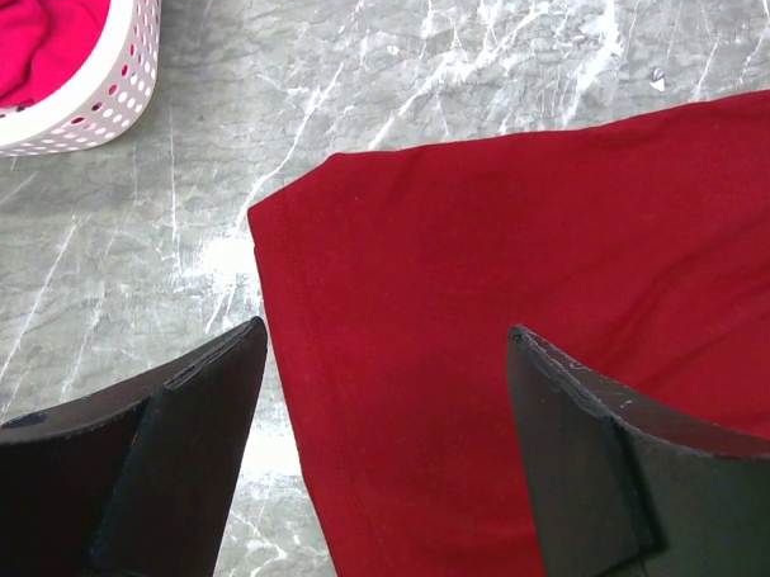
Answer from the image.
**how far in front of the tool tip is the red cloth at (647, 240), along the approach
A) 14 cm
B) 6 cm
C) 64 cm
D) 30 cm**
A

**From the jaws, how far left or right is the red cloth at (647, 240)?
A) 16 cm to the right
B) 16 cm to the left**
A

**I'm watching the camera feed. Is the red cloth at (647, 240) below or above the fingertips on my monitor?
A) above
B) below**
A

